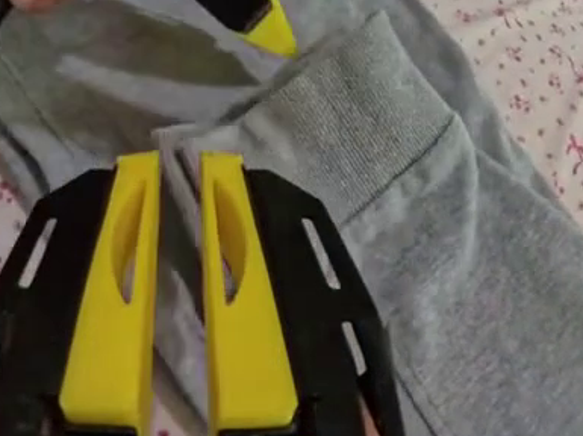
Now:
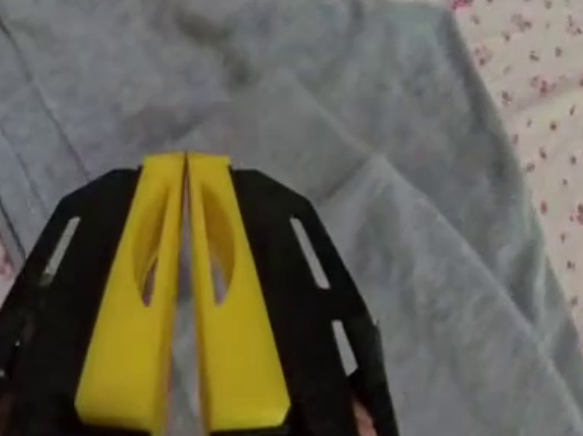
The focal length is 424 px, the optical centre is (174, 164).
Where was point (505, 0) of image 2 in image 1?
out of view
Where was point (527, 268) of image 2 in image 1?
[489, 128]
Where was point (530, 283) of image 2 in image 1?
[495, 139]
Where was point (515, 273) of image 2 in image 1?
[481, 132]
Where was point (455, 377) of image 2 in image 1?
[459, 217]
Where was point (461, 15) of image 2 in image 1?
out of view
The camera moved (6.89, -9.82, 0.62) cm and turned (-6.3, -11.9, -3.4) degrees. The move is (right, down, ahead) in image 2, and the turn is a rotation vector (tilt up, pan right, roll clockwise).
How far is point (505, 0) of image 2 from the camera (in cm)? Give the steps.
In image 1: out of view, so can't triangulate
Estimated depth ~ 28.9 cm
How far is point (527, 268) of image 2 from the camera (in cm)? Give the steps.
In image 1: (489, 128)
Lens distortion: too large to triangulate
Estimated depth ~ 19.5 cm
